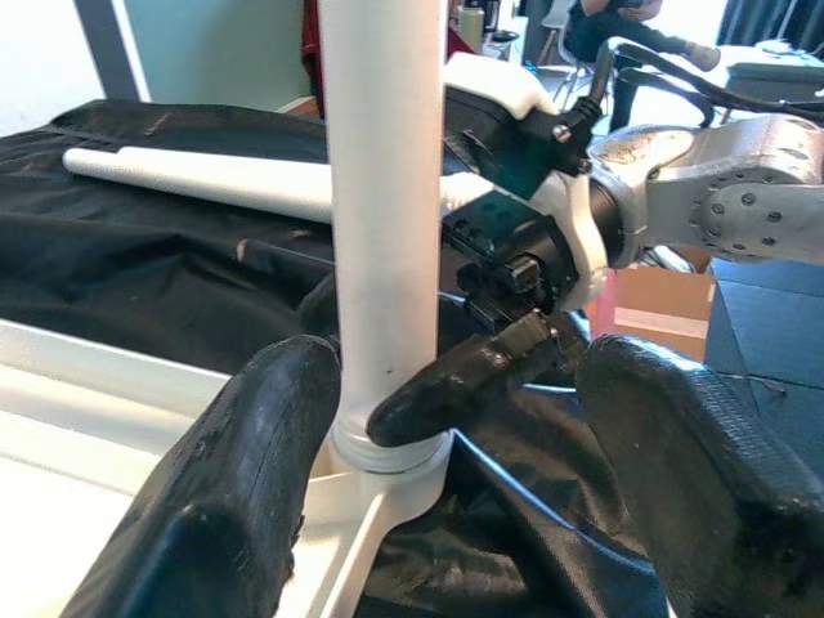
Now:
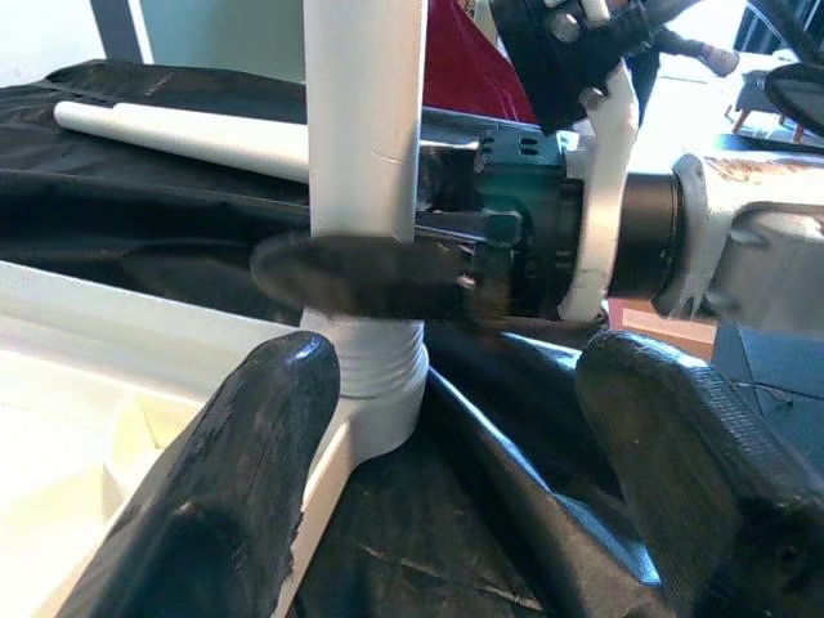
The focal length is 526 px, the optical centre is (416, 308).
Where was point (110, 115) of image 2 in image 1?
[118, 160]
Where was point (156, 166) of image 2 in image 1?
[162, 207]
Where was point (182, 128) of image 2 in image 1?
[184, 169]
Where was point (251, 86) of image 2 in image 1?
[246, 120]
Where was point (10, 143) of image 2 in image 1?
[26, 192]
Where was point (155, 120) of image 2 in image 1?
[158, 163]
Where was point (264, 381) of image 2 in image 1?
on the gripper
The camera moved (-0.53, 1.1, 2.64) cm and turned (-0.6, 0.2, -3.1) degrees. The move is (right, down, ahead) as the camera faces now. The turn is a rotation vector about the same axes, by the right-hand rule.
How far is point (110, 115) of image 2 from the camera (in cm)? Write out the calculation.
In image 1: (118, 160)
Lens distortion: small
Corrected for the turn = (118, 160) rotated by (0.6, -0.2, 3.1) degrees = (123, 138)
Disparity in y = 138 - 115 = 23 px
Pixels from centre = 138 - 308 = -170 px
Depth = (focal length * move down - pixels from centre * move ahead) / disparity = (526 * 1.1 - (-170) * 2.64) / 23 = (578.6 - (-448.8)) / 23 = 1027.4 / 23 = 44.7 cm
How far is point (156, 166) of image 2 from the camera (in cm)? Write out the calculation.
In image 1: (162, 207)
Lens distortion: small
Corrected for the turn = (162, 207) rotated by (0.6, -0.2, 3.1) degrees = (165, 187)
Disparity in y = 187 - 166 = 21 px
Pixels from centre = 187 - 308 = -121 px
Depth = (focal length * move down - pixels from centre * move ahead) / disparity = (526 * 1.1 - (-121) * 2.64) / 21 = (578.6 - (-319.44)) / 21 = 898.04 / 21 = 42.8 cm
